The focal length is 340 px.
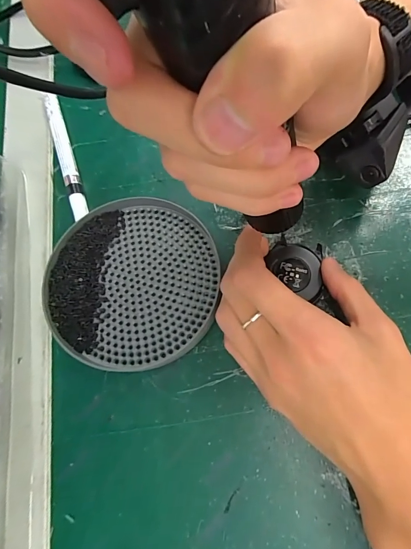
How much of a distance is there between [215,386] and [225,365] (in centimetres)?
1.4

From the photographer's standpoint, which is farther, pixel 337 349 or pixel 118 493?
pixel 118 493

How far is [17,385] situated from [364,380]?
21.5 cm

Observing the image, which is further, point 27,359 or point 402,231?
point 27,359

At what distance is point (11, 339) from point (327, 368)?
208 mm

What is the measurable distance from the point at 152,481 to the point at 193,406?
0.155 feet

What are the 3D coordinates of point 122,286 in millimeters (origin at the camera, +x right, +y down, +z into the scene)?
(-52, 8, 241)

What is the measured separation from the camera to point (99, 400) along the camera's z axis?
0.229 metres

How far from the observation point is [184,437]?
213 millimetres

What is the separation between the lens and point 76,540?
208mm

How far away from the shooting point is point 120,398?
0.228m

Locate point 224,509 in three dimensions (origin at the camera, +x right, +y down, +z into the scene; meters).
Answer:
(0.013, 0.135, 0.197)

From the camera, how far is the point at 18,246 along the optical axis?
267 millimetres

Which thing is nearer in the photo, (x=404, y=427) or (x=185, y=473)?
(x=404, y=427)

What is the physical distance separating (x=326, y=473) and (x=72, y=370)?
17.1 cm

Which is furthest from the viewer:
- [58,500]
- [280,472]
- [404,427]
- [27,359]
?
[27,359]

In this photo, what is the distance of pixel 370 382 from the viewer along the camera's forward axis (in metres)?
0.143

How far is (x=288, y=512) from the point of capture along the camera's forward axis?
0.191 metres

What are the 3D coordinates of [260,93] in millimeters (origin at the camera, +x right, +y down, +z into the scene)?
(15, -46, 84)

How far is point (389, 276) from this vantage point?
213mm

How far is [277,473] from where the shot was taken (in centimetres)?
19.7

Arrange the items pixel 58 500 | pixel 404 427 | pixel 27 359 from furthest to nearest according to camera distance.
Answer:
pixel 27 359, pixel 58 500, pixel 404 427

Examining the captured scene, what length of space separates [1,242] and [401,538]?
29.8 centimetres
